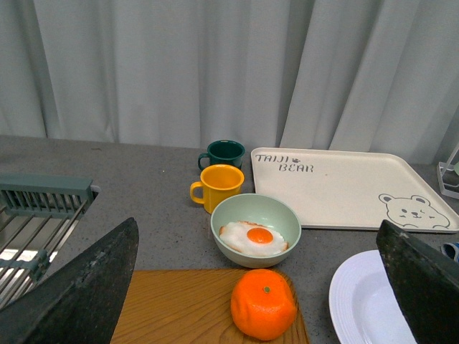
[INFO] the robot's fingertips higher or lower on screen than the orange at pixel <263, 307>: higher
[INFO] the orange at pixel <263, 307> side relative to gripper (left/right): right
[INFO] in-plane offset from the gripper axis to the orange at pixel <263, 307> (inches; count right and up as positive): (1.0, -8.1)
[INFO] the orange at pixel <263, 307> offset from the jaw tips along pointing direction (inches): 4.5
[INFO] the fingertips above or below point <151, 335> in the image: above
